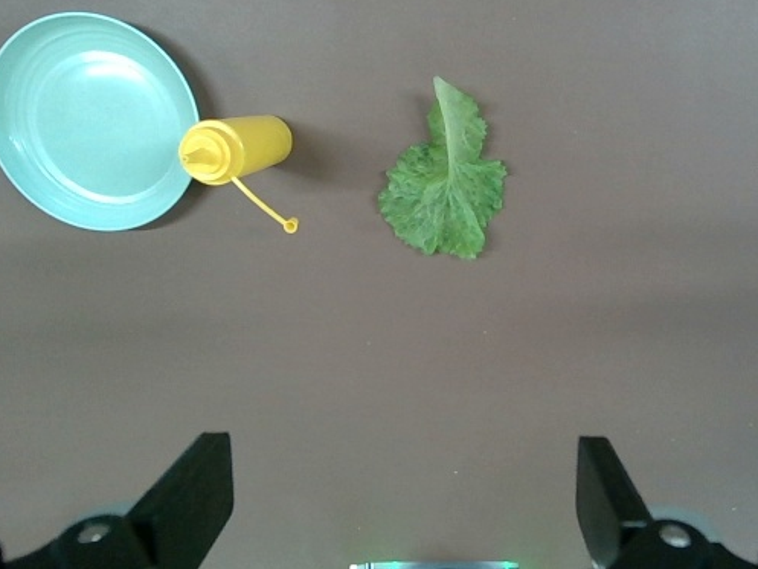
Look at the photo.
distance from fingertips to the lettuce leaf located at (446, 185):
40.9 cm
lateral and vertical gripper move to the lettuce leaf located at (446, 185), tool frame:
right: 1.2 cm, then up: 6.1 cm
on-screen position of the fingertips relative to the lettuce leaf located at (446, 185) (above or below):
below
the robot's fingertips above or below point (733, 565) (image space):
above
